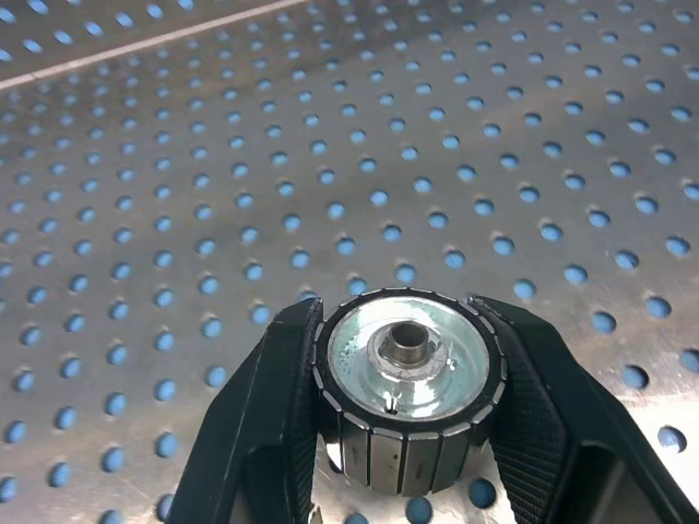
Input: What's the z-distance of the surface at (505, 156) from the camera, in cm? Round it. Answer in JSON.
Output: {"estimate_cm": 18}
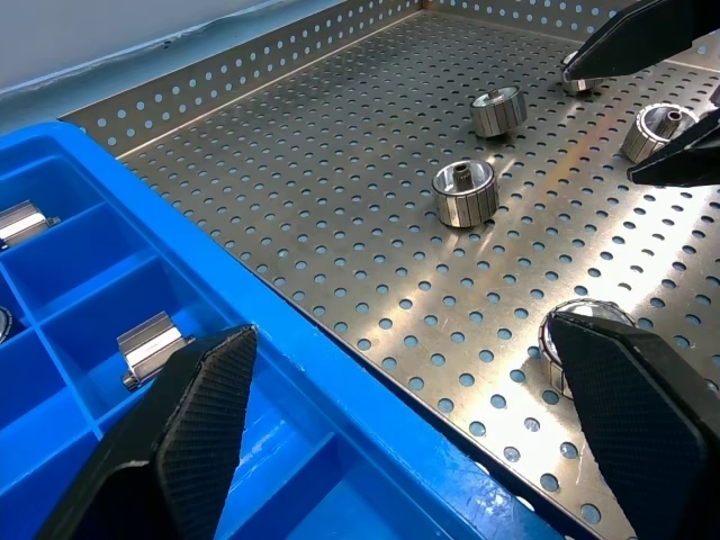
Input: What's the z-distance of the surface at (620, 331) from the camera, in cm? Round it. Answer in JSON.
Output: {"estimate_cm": 8}
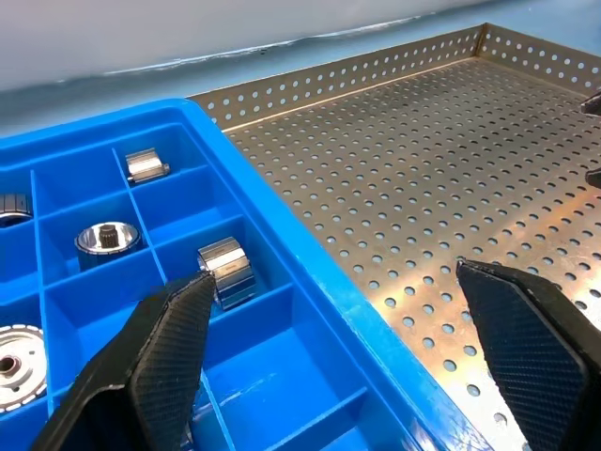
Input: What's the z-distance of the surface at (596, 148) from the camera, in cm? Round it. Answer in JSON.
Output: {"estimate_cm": 35}
